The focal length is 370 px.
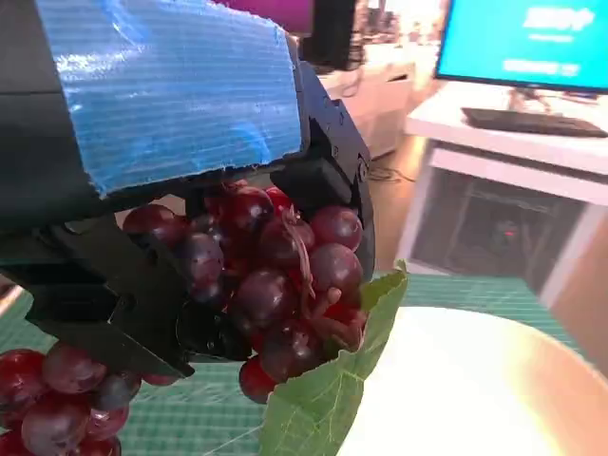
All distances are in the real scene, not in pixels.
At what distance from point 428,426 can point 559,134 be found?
123.3 centimetres

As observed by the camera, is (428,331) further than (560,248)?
No

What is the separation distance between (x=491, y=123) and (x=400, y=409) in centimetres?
113.7

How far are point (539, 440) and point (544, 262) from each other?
1.441 metres

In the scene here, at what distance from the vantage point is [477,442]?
293 mm

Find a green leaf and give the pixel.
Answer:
(328, 391)

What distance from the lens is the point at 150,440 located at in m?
0.271

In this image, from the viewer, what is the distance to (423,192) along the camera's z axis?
1.528 metres

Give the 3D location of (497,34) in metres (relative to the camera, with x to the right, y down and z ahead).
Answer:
(0.568, -0.571, 1.075)

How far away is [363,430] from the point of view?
0.293m

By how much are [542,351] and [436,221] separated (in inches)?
53.40

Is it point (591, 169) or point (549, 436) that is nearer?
point (549, 436)

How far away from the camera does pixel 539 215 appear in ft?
4.704

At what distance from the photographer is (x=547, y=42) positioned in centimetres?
104.9

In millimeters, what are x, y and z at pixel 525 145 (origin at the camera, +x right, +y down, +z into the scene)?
(675, -256, 1117)

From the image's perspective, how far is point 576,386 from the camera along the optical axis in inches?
11.62

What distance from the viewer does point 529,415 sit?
0.313m

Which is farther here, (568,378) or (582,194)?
(582,194)
